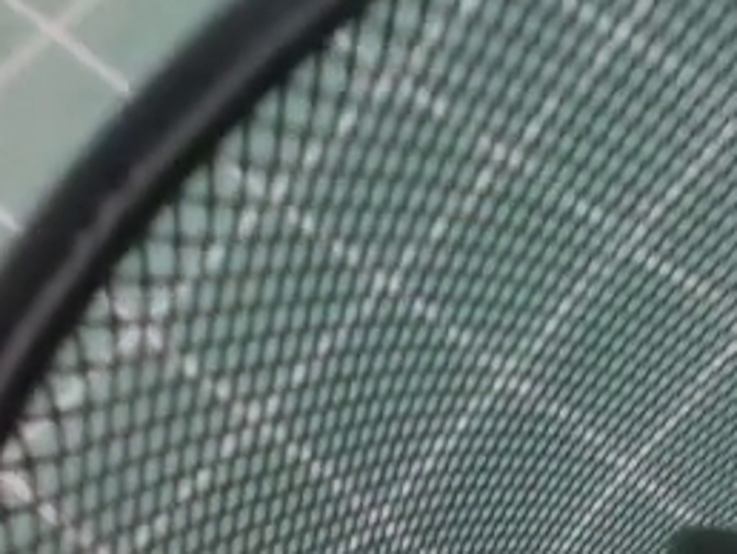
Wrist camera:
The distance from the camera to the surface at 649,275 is 17.2 in.
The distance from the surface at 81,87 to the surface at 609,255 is 6.0 in.
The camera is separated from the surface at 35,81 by 19.0 in.
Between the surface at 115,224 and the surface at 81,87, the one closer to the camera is the surface at 115,224.
